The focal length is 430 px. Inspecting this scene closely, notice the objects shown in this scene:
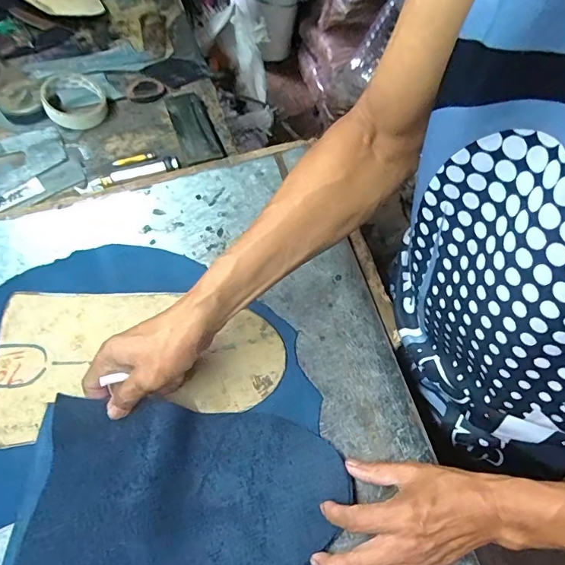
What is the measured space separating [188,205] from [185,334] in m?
0.240

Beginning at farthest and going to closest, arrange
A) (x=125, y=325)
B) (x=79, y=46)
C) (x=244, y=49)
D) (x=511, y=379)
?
(x=244, y=49) → (x=79, y=46) → (x=125, y=325) → (x=511, y=379)

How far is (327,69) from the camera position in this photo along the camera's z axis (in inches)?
72.83

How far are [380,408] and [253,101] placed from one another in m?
0.848

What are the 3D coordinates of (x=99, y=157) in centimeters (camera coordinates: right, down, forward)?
(-26.3, -17.9, 65.9)

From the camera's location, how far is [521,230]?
0.239 m

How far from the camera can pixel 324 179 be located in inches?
14.84

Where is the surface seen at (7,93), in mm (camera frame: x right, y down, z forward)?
(-408, -280, 692)

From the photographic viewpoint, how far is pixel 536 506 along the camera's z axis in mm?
308

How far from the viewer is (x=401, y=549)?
319 mm

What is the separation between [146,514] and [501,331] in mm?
318

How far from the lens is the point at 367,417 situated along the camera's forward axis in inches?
16.84

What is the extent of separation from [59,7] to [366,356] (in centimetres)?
81.4

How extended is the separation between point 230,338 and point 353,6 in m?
1.709

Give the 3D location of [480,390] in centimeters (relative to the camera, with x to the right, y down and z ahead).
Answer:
(16.2, 8.8, 33.7)

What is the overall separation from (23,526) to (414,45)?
0.496m

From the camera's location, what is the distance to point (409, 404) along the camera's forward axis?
1.398 feet

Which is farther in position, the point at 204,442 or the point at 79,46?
the point at 79,46

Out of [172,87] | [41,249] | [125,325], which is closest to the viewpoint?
[125,325]

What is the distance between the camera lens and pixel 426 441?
408 millimetres

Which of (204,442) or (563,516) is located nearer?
(563,516)

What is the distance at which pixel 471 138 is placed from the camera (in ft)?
0.802

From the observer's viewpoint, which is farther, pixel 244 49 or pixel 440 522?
pixel 244 49
